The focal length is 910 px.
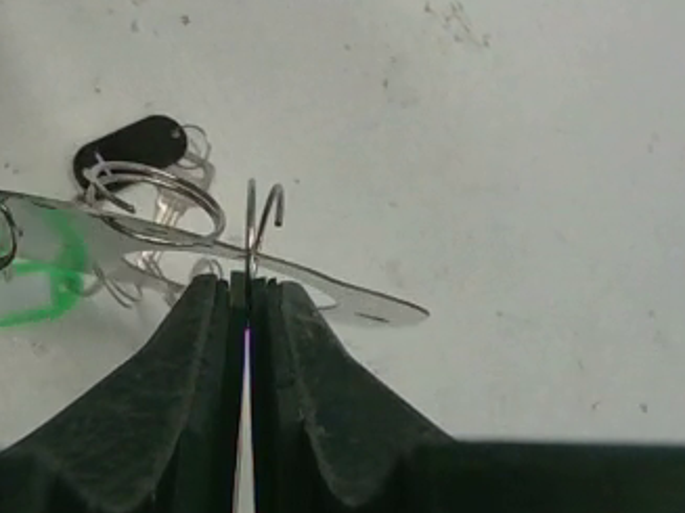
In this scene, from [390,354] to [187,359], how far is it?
0.298 m

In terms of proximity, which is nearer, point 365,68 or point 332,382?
point 332,382

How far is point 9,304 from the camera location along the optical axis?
32.0 cm

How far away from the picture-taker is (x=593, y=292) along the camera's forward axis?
0.452 m

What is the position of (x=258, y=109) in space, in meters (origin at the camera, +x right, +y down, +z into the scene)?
(-0.036, -0.062, 0.379)

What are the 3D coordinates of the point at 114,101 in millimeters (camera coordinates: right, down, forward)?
(-90, -61, 348)

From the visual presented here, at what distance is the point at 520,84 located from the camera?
449 millimetres

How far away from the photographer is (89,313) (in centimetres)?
33.3

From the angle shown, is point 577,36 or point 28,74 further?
point 577,36

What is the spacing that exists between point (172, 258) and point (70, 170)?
52 millimetres

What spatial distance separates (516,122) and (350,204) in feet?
0.341

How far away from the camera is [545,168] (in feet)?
1.470

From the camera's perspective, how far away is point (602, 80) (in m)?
0.476

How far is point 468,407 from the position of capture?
40.8 cm

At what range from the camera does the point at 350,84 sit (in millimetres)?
402

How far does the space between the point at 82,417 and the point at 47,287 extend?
0.257m

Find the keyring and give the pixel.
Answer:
[135,151]

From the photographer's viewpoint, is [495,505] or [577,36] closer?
[495,505]
